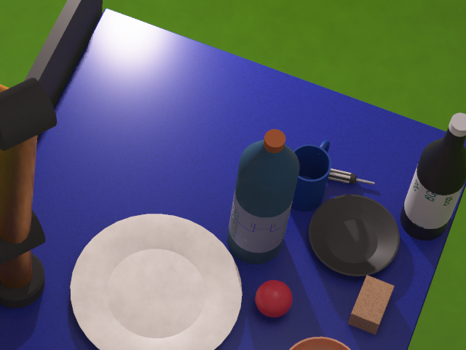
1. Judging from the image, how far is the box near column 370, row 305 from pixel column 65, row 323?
0.46 meters
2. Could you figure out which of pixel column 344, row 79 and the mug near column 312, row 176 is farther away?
Pixel column 344, row 79
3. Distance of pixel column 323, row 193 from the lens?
2.61 meters
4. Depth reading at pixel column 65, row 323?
2.50 meters
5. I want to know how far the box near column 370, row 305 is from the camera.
2.51 meters
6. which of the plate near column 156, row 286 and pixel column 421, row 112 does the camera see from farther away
Pixel column 421, row 112
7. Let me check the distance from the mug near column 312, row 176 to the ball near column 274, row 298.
0.25 meters
